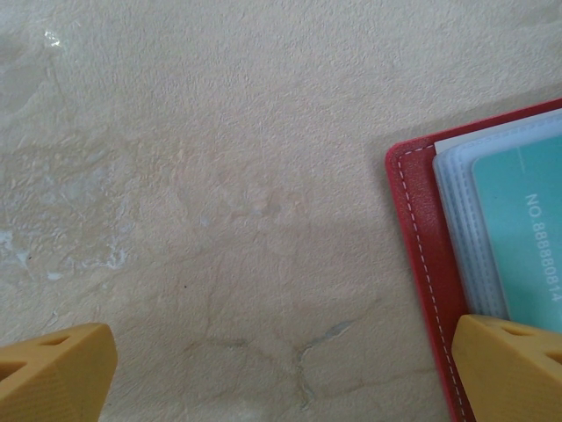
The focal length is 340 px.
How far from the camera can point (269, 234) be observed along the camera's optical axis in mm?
102

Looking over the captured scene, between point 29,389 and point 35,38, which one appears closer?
point 29,389

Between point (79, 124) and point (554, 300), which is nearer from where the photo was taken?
point (554, 300)

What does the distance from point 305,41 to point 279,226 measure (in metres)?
0.055

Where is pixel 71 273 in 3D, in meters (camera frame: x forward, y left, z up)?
(0.106, 0.064, -0.020)

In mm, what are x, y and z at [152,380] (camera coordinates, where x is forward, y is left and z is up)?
(103, 38, -52)

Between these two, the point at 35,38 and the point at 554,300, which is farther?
the point at 35,38

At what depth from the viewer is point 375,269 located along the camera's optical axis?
3.90 inches

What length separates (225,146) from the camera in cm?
10.3

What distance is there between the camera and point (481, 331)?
0.078 meters

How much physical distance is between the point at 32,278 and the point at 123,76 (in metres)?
0.069

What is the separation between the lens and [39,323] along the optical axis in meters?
0.106

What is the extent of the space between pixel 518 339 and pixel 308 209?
0.190 feet

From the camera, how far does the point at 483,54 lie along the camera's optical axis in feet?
0.321

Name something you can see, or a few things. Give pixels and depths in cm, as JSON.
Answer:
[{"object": "teal card", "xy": [518, 229], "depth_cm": 8.4}]

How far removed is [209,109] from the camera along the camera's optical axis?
0.103 meters

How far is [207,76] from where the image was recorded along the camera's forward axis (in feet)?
0.340

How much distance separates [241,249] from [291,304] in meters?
0.022
